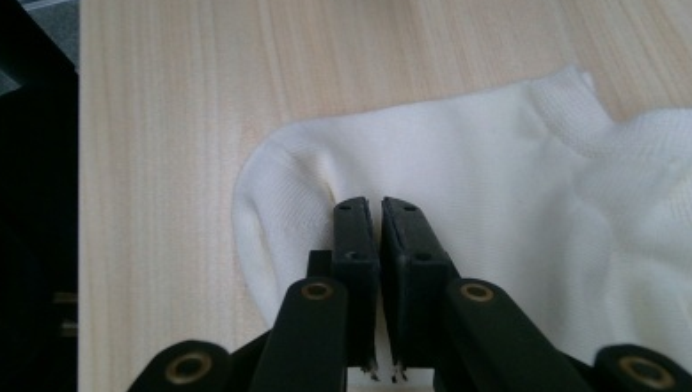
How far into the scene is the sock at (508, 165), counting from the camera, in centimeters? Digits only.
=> 12.7
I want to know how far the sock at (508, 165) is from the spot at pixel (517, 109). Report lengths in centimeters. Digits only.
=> 2.1
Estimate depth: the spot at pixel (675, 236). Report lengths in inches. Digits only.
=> 4.5
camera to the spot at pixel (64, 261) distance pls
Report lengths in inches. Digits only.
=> 9.5
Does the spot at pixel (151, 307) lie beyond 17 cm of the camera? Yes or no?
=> No
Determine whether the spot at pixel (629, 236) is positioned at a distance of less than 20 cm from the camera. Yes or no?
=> Yes
